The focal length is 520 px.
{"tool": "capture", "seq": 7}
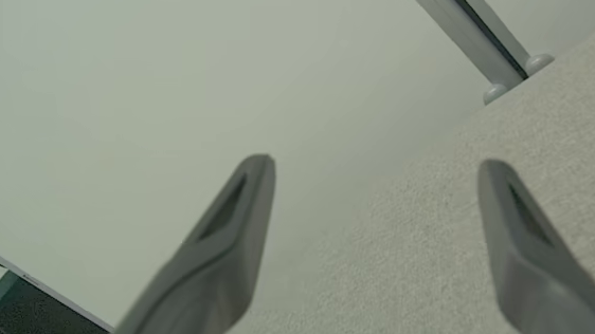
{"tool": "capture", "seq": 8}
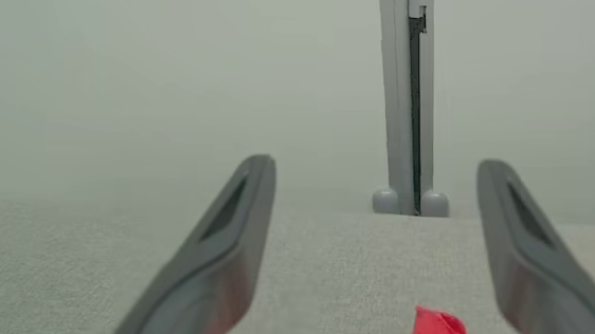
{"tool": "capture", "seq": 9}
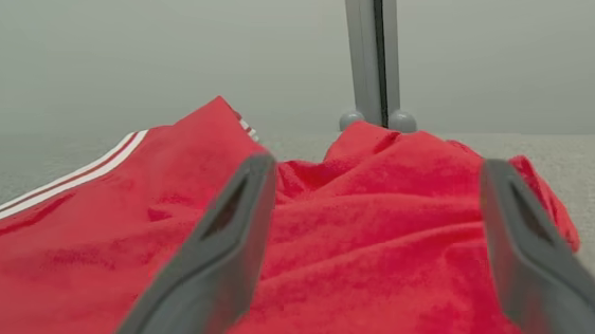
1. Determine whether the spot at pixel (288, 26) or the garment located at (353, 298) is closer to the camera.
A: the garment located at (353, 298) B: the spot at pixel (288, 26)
A
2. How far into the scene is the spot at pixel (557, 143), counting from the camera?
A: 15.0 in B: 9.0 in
A
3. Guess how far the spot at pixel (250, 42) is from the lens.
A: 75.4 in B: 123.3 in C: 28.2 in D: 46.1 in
C
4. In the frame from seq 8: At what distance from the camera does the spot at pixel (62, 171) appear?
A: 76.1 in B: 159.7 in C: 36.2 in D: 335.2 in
C
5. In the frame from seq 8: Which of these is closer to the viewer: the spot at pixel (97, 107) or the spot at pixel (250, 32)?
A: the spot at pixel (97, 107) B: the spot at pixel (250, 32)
B
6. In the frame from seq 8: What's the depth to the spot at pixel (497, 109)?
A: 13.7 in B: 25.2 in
B
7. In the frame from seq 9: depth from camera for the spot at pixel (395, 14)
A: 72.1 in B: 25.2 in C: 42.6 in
B
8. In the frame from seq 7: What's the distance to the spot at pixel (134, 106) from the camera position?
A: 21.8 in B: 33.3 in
B
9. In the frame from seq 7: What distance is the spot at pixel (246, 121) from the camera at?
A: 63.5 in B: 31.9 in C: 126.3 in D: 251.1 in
B
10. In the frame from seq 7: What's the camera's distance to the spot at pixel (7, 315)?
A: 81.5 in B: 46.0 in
A
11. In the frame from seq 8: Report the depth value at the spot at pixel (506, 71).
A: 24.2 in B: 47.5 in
A
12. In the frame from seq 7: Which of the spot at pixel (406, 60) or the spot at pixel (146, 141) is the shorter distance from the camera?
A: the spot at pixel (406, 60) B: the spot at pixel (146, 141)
A
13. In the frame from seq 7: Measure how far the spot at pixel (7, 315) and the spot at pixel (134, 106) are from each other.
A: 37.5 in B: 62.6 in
B
